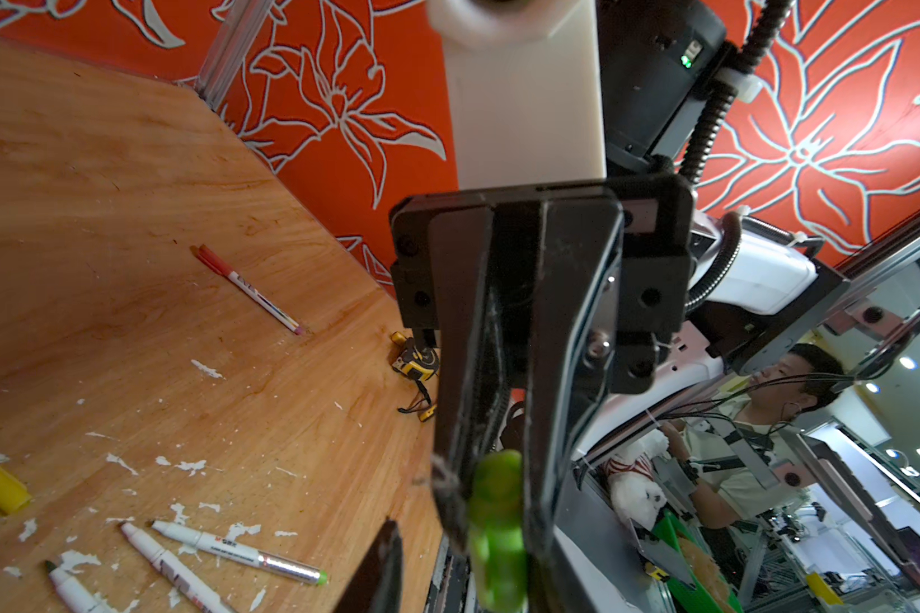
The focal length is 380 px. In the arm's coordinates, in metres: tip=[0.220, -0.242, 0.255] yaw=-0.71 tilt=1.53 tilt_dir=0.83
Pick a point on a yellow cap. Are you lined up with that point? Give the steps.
Yellow cap: pixel (9, 493)
Going straight down, the gripper lands at: (453, 540)
Gap right in the image ≈ -0.126 m
Gap up in the image ≈ 0.085 m
Image right, in the arm's axes = (cos(yaw), sin(yaw)) = (cos(-0.71), sin(-0.71)) = (0.758, -0.652)
Image up, in the arm's axes = (-sin(yaw), cos(yaw)) = (0.652, 0.758)
Move = gap right × image right + gap up × image up = -0.126 × (0.758, -0.652) + 0.085 × (0.652, 0.758) = (-0.040, 0.147) m
New position = tip + move = (0.220, -0.242) + (-0.040, 0.147) = (0.180, -0.095) m
Distance to move = √((-0.040)² + 0.147²) = 0.152 m
Lined up (within 0.02 m)? 0.152 ≥ 0.02, so no
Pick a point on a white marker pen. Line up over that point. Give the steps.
White marker pen: pixel (248, 555)
Going straight down, the gripper lands at: (453, 540)
Gap right in the image ≈ 0.009 m (measured in the arm's xy plane; from this camera angle, the point appears left of the landing spot)
Gap up in the image ≈ 0.106 m (measured in the arm's xy plane; from this camera angle, the point appears below the landing spot)
Image right, in the arm's axes = (cos(yaw), sin(yaw)) = (cos(-0.71), sin(-0.71)) = (0.758, -0.652)
Image up, in the arm's axes = (-sin(yaw), cos(yaw)) = (0.652, 0.758)
Move = gap right × image right + gap up × image up = 0.009 × (0.758, -0.652) + 0.106 × (0.652, 0.758) = (0.076, 0.074) m
New position = tip + move = (0.220, -0.242) + (0.076, 0.074) = (0.296, -0.168) m
Distance to move = √(0.076² + 0.074²) = 0.106 m
Lined up to begin with (within 0.02 m)? 0.106 ≥ 0.02, so no
